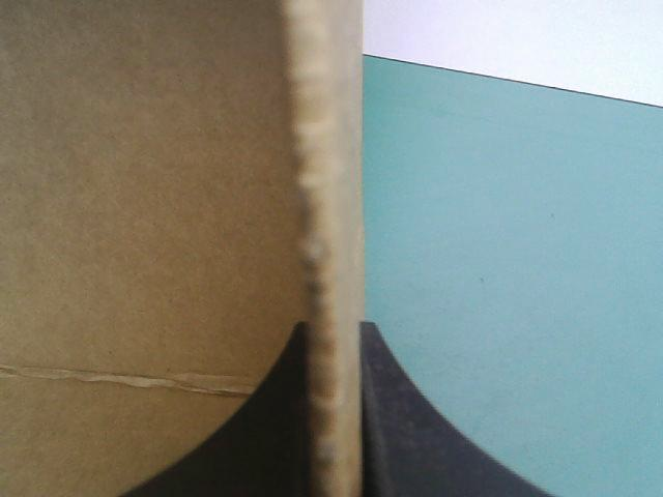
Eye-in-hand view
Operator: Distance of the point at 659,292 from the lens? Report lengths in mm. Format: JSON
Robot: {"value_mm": 408}
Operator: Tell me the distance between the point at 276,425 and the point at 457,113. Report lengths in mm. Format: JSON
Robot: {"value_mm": 468}
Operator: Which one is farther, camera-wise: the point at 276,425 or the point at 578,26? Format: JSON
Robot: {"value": "point at 578,26"}
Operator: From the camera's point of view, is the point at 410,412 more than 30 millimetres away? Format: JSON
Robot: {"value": true}
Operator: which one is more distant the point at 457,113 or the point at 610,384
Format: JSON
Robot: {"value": "point at 457,113"}
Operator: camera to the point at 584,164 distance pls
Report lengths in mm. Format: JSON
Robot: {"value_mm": 466}
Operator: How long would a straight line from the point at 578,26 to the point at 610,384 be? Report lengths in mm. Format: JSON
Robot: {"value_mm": 350}
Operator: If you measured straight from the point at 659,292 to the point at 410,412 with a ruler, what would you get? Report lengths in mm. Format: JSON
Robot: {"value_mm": 410}
